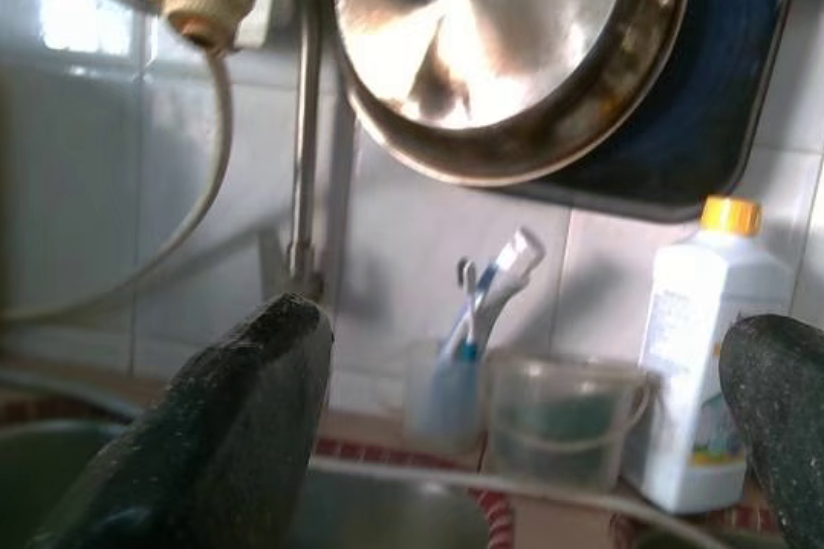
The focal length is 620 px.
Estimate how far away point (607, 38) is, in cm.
39.2
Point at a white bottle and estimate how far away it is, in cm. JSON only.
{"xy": [717, 277], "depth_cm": 41.0}
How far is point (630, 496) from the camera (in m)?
0.452
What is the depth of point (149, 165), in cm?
53.4
